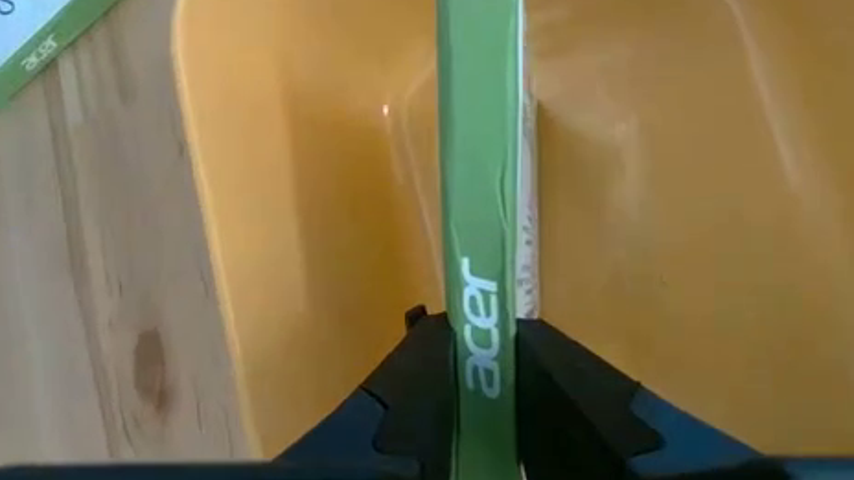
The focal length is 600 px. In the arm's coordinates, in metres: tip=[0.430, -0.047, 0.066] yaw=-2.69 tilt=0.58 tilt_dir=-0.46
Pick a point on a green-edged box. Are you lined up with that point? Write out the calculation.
Green-edged box: at (479, 175)
Where the gripper would land: (488, 334)
Error right in the image ≈ 0.005 m
Error up in the image ≈ 0.026 m
Image right, in the arm's axes = (cos(yaw), sin(yaw)) = (cos(-2.69), sin(-2.69)) = (-0.900, -0.436)
Image up, in the arm's axes = (-sin(yaw), cos(yaw)) = (0.436, -0.900)
Move = error right * image right + error up * image up = 0.005 * (-0.900, -0.436) + 0.026 * (0.436, -0.900) = (0.007, -0.026) m
Goal = tip + move = (0.430, -0.047) + (0.007, -0.026) = (0.437, -0.073) m
Distance to move = sqrt(0.007^2 + (-0.026)^2) = 0.027 m
Lined up (within 0.02 m)? 0.027 >= 0.02, so no
